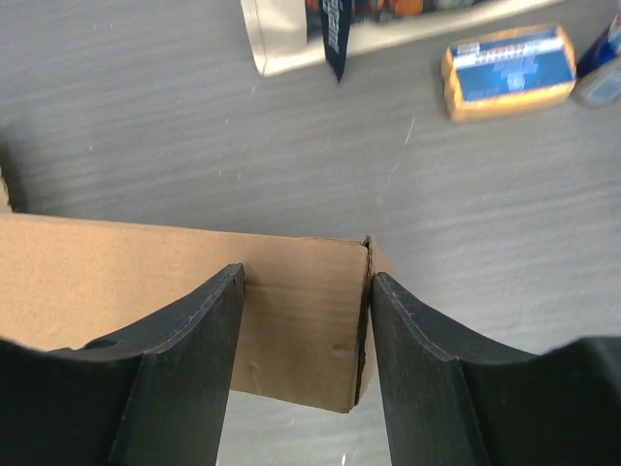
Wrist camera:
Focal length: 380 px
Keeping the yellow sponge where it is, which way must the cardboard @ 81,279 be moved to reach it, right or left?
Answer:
right
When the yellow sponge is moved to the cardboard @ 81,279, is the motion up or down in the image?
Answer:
down
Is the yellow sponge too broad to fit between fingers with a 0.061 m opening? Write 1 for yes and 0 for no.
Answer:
1
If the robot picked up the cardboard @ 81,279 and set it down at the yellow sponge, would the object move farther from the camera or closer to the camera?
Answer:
farther
